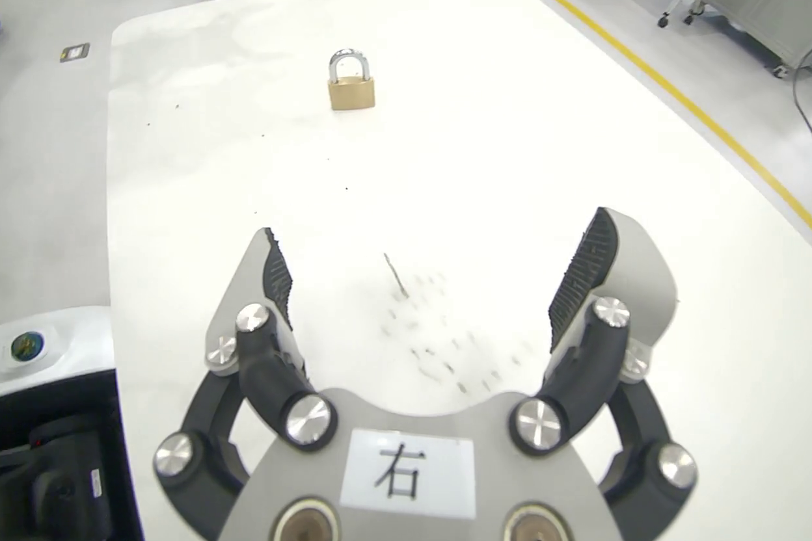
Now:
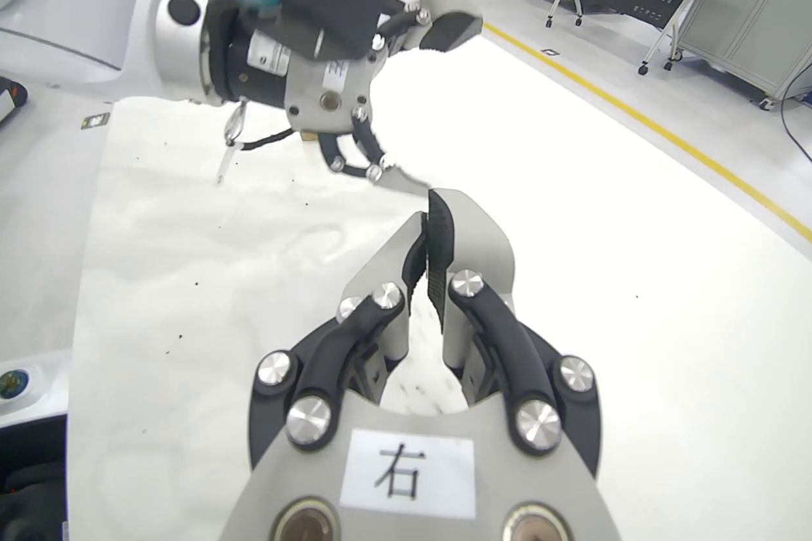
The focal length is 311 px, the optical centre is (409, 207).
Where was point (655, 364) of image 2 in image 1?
[692, 369]
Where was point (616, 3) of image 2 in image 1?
out of view
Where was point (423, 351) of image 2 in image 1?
[482, 357]
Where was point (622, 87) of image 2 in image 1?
[640, 39]
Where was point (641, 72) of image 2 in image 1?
[660, 24]
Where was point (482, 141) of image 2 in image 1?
[527, 119]
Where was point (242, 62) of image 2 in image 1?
moved
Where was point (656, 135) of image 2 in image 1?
[667, 96]
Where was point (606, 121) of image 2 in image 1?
[653, 100]
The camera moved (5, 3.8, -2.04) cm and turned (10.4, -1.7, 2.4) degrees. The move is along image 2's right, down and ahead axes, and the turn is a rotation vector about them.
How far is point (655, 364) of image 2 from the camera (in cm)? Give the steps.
Match in image 1: (692, 369)
Lens distortion: too large to triangulate
Depth ≈ 19.9 cm
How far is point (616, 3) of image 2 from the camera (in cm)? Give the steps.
Match in image 1: out of view, so can't triangulate
Depth ≈ 250.6 cm
